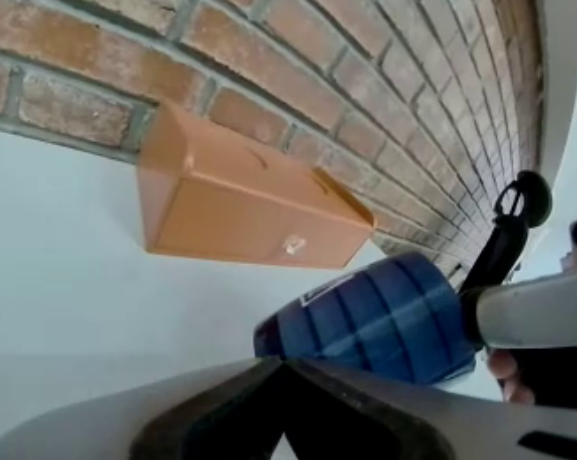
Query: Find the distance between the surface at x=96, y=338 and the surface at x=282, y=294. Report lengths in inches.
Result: They're about 6 inches apart.
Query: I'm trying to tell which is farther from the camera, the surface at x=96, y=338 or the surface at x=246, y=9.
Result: The surface at x=246, y=9 is further.
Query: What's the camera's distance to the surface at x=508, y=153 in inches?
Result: Depth: 32 inches.
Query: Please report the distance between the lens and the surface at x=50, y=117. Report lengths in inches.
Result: It's 7 inches away.
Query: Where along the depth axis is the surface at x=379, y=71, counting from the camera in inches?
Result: About 13 inches.
